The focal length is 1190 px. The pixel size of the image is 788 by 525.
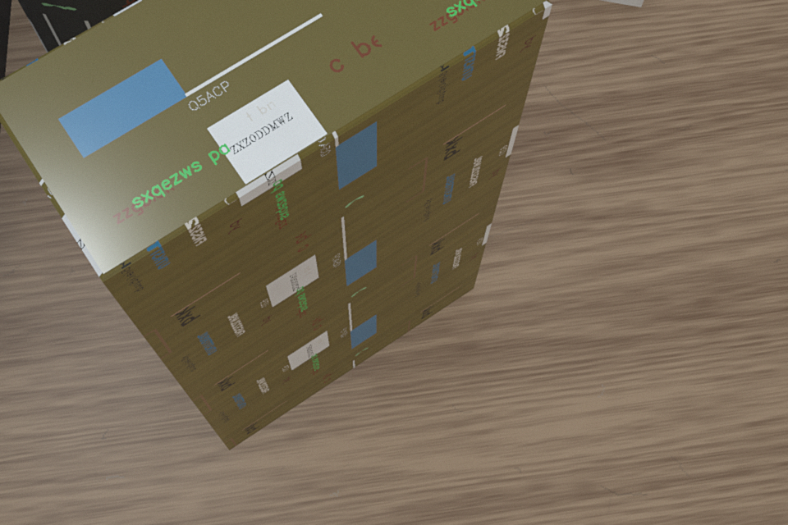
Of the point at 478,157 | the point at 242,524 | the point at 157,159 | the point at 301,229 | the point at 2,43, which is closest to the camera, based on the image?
the point at 157,159

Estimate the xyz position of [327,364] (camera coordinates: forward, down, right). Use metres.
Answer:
(0.325, 0.028, -0.018)

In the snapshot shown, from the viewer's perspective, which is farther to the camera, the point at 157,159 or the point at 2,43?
the point at 2,43

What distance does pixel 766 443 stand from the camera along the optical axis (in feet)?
1.133

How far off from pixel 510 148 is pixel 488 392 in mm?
112

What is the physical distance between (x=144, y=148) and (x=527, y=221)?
194mm

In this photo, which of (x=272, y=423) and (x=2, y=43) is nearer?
(x=272, y=423)

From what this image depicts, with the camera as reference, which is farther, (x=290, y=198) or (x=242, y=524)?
(x=242, y=524)

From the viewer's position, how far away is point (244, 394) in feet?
0.972

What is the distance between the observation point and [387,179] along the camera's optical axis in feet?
0.733

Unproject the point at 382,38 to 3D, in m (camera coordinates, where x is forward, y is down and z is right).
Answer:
(0.196, -0.037, -0.002)

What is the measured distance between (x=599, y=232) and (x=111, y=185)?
8.17 inches

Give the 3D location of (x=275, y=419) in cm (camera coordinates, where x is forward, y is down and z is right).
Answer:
(34.4, 4.5, -3.4)

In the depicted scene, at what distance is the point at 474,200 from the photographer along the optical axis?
0.273 meters

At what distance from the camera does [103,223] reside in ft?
0.607

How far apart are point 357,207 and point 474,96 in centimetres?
3.2

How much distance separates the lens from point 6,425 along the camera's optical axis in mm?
344

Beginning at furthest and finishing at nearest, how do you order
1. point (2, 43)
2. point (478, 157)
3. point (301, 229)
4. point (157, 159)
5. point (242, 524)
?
1. point (2, 43)
2. point (242, 524)
3. point (478, 157)
4. point (301, 229)
5. point (157, 159)

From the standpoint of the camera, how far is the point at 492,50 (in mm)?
200

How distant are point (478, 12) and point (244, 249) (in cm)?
5.7

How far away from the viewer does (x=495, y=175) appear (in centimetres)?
26.6

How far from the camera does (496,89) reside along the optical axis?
8.58 inches

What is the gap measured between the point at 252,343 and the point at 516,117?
0.076 m
